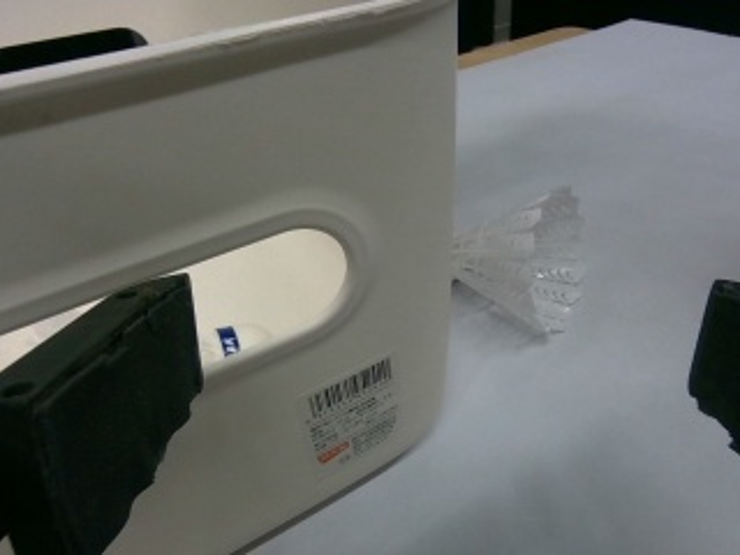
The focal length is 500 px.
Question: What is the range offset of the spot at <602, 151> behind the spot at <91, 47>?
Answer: Approximately 0.069 m.

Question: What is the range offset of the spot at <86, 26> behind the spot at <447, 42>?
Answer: Approximately 0.174 m.

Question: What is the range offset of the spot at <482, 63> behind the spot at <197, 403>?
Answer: Approximately 0.403 m.

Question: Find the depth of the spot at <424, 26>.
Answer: Approximately 0.097 m.

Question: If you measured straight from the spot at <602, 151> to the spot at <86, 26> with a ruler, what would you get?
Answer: Approximately 0.331 m.

